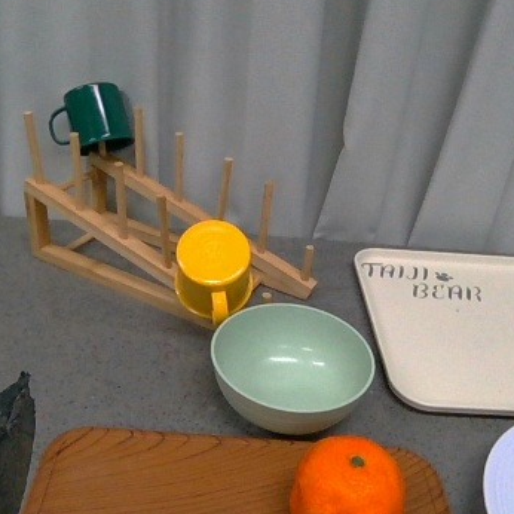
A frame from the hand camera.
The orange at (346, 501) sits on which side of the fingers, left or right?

right

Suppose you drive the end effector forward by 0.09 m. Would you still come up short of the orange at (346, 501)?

Yes.

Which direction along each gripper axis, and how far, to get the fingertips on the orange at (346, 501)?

0.065 m to the right, 0.216 m down and 0.165 m forward.

